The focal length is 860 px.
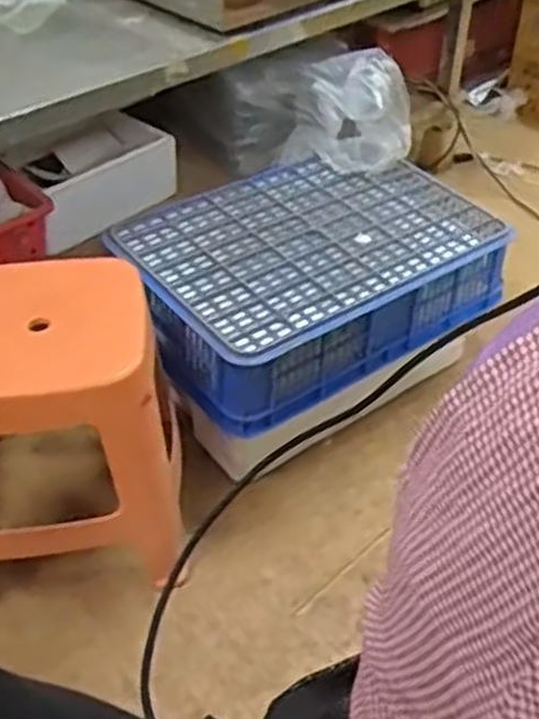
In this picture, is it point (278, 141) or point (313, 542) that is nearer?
point (313, 542)

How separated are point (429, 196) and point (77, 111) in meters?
0.626

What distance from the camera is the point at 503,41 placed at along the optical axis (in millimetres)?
2373

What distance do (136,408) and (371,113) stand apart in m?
0.787

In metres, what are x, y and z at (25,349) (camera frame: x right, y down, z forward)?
(-0.278, -0.012, 0.997)

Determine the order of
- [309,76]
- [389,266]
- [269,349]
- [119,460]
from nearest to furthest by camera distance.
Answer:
1. [119,460]
2. [269,349]
3. [389,266]
4. [309,76]

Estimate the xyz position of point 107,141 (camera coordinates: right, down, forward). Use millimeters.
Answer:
(-283, -379, 1484)

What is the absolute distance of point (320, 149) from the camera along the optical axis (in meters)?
1.581

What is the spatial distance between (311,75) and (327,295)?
45.9cm

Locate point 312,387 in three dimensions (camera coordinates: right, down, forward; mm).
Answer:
(65, 41, 1286)

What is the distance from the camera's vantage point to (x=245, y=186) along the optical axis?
1392mm

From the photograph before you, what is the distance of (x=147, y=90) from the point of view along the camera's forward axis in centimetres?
123.2

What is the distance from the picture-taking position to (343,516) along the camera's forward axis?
4.238 feet

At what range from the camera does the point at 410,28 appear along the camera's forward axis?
6.612 ft

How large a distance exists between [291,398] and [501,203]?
98.8 centimetres

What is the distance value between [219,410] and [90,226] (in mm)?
423

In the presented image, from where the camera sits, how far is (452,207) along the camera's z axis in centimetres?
145.8

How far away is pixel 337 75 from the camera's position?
1.445 metres

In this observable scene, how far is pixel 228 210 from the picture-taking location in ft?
4.373

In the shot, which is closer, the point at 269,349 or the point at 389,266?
the point at 269,349

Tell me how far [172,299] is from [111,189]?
1.149 ft

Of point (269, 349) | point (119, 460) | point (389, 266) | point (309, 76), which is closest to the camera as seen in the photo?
point (119, 460)

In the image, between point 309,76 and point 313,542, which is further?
point 309,76
